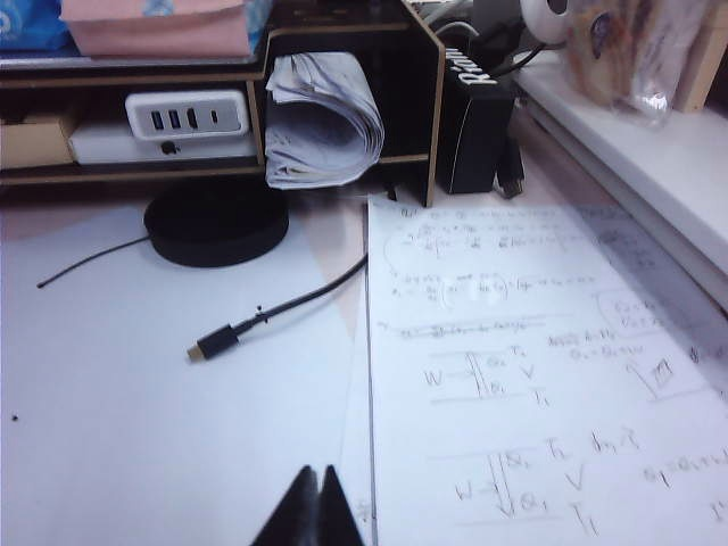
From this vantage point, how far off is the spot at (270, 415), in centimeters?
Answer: ~25.2 centimeters
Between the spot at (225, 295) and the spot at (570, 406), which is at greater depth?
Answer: the spot at (225, 295)
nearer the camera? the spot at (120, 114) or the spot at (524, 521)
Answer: the spot at (524, 521)
